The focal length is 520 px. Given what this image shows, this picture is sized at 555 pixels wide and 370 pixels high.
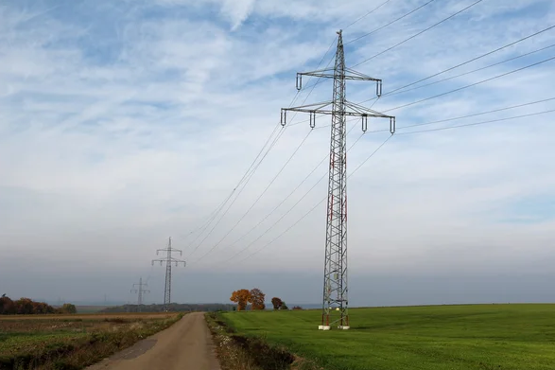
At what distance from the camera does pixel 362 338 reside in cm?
4774

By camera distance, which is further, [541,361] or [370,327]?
[370,327]

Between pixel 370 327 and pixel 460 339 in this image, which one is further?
pixel 370 327

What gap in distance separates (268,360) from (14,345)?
20838mm

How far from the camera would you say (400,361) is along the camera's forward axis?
100 feet

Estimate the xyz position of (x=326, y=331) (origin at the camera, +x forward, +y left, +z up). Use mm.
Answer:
(58906, -5541, -16507)

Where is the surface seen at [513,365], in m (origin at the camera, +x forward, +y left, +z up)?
(28.07, -12.70, -9.70)

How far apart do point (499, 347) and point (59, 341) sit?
1320 inches

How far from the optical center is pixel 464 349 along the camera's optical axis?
119 ft

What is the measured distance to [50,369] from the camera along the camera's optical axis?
2473 cm

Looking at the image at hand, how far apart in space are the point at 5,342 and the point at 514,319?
68011 millimetres

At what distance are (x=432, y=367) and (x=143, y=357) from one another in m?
17.4

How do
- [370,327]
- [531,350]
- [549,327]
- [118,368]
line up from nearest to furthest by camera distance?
[118,368]
[531,350]
[549,327]
[370,327]

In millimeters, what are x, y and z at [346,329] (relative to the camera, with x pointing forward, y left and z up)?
(63588, -8396, -17591)

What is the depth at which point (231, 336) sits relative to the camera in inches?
2019

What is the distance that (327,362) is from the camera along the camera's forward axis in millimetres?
28848

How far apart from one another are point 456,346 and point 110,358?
955 inches

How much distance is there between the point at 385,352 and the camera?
35293 mm

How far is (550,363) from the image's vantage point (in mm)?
29173

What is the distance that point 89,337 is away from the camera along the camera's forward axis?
145 feet

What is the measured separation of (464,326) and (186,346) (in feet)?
137

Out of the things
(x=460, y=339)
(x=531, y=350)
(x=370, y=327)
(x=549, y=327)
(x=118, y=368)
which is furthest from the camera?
(x=370, y=327)

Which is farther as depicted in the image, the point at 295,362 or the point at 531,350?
the point at 531,350
